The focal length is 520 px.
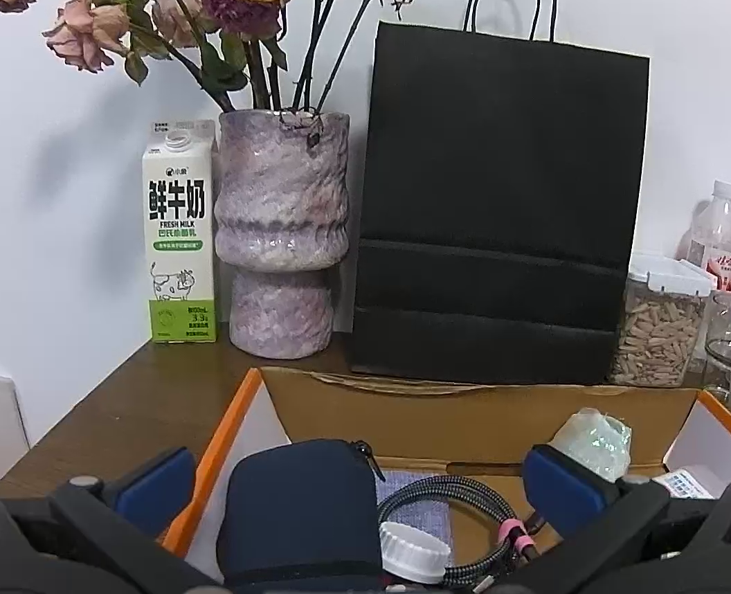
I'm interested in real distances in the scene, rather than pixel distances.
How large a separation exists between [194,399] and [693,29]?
2.220 ft

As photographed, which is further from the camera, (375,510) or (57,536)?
(375,510)

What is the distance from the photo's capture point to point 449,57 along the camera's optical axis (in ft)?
1.385

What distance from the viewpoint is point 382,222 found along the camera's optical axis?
465 mm

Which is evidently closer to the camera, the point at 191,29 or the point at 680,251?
the point at 191,29

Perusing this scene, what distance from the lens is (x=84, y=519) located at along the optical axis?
0.075m

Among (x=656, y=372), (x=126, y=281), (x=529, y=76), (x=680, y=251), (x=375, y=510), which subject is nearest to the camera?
(x=375, y=510)

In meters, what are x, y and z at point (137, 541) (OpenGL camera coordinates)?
(-0.037, -0.039, -0.071)

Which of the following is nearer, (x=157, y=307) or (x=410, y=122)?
(x=410, y=122)

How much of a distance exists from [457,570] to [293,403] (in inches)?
6.13

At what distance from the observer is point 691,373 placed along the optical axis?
485mm

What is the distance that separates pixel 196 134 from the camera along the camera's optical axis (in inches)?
19.61

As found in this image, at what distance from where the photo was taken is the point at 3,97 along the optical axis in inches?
22.59

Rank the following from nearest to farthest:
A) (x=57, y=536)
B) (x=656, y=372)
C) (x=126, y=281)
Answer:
(x=57, y=536) → (x=656, y=372) → (x=126, y=281)

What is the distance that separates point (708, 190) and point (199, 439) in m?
0.613

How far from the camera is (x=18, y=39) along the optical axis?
547 millimetres

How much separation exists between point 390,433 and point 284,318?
0.653 ft

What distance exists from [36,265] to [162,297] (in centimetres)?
29.8

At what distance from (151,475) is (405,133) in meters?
0.387

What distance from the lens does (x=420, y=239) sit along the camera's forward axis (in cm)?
46.7

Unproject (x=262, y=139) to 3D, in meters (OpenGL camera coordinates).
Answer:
(-0.091, 0.140, -0.438)

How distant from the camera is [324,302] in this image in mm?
527

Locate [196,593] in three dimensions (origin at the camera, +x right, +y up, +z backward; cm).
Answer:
(-2.3, -3.9, -5.8)
